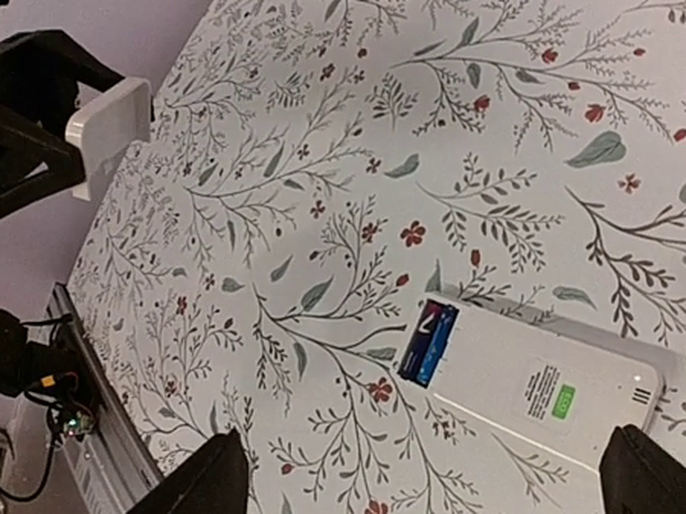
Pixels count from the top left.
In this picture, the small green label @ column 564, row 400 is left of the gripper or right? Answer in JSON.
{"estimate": "right"}
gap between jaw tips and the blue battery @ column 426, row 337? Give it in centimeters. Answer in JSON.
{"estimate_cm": 17.5}
